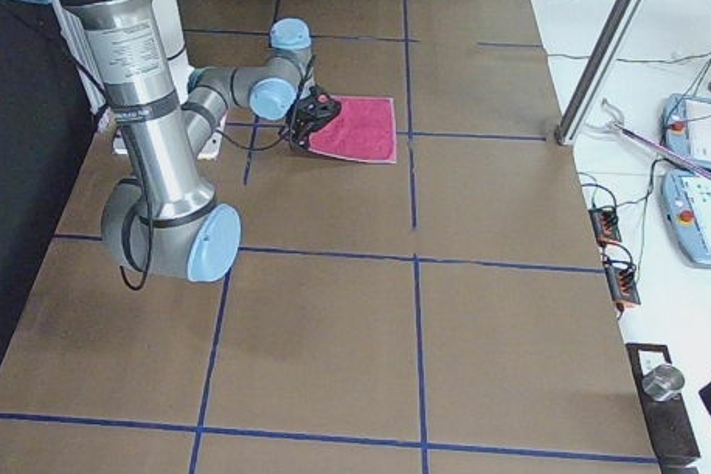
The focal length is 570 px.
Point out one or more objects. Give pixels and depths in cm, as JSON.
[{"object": "pink square towel", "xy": [365, 128], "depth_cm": 146.3}, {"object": "silver metal cup", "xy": [665, 381], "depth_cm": 108.7}, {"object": "long grabber stick tool", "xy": [620, 123], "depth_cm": 161.7}]
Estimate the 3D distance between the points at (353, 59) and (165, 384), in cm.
106.7
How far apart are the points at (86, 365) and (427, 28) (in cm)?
135.4
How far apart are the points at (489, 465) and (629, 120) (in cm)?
117.2
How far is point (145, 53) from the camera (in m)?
0.683
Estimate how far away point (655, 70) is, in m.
1.783
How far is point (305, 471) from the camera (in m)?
0.978
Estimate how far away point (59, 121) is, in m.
1.459
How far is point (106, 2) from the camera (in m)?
0.627
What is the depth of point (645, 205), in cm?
146.0
